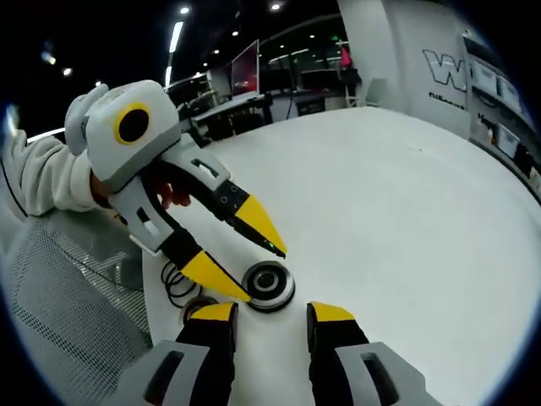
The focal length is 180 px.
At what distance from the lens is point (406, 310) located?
0.101m

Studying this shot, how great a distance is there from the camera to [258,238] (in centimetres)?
12.9

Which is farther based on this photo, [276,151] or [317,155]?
[276,151]

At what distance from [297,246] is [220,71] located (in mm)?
4657

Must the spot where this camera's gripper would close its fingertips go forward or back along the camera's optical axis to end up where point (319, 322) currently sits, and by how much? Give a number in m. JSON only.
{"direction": "back", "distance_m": 0.047}

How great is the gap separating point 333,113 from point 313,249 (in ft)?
2.344

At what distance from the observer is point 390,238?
0.159 metres

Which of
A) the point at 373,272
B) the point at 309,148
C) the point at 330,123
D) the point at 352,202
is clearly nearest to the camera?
the point at 373,272

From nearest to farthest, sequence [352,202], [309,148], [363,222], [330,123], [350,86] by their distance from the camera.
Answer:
[363,222]
[352,202]
[309,148]
[330,123]
[350,86]

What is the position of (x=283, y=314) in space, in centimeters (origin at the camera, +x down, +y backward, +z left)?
(7.9, -12.6, -0.9)

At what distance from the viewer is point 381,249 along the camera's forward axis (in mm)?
152

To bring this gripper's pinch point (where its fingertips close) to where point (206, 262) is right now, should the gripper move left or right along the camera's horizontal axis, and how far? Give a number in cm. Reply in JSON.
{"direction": "left", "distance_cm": 4.5}

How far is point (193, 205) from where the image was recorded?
0.266 meters

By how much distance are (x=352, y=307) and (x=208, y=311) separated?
0.352ft

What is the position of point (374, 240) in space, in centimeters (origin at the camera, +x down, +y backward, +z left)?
(2.7, -16.2, -10.5)

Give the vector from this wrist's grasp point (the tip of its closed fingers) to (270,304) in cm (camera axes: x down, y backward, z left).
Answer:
(0.3, 0.7, 0.6)

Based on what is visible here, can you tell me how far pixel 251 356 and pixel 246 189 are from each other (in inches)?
8.98

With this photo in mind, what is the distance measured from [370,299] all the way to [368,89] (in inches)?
95.98

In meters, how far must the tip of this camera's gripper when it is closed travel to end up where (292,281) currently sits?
0.017

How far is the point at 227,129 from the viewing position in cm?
328.5

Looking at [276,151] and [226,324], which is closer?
[226,324]

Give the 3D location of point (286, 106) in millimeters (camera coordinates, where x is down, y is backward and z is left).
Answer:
(-1296, -1839, -161)

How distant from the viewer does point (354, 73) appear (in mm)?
1523

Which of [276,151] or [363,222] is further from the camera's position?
[276,151]

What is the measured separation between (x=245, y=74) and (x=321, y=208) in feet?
2.272

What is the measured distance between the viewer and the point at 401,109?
136.1cm

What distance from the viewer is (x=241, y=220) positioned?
0.121 m
